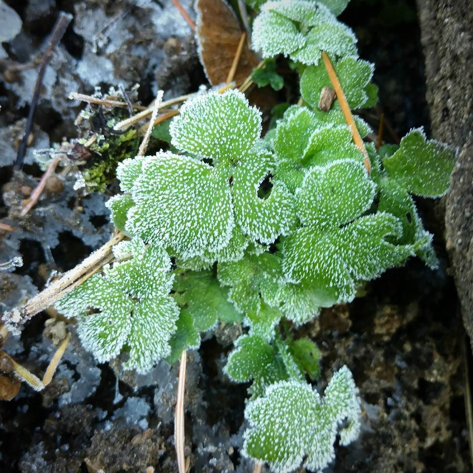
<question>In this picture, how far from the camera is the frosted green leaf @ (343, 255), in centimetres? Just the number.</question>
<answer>15.7</answer>
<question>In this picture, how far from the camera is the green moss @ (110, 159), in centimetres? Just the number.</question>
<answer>18.0</answer>
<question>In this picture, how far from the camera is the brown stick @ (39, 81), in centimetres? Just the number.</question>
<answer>18.9</answer>
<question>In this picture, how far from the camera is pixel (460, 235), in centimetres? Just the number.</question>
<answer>15.3</answer>
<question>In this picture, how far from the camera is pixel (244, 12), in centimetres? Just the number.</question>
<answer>19.0</answer>
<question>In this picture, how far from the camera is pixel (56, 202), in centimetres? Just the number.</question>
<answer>18.5</answer>
